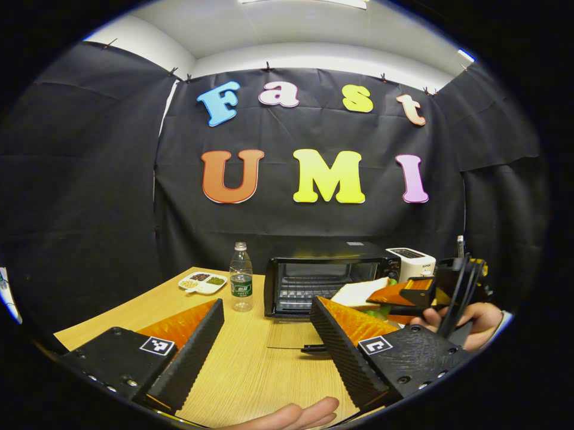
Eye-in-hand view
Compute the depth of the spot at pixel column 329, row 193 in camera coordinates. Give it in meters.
Seen from the camera, the spot at pixel column 329, row 193 lies at a depth of 0.884 m.
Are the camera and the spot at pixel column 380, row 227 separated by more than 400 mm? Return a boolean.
True
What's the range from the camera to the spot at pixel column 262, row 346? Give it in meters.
The estimated depth of the spot at pixel column 262, row 346 from the camera is 0.299 m.
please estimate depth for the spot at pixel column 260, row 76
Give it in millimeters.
The distance from the camera to the spot at pixel column 260, row 76 is 860 mm.
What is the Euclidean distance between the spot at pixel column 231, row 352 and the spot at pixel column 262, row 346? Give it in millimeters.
The direct distance between the spot at pixel column 231, row 352 and the spot at pixel column 262, row 346 works out to 67 mm.
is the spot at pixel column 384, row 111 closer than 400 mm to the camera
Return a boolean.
False
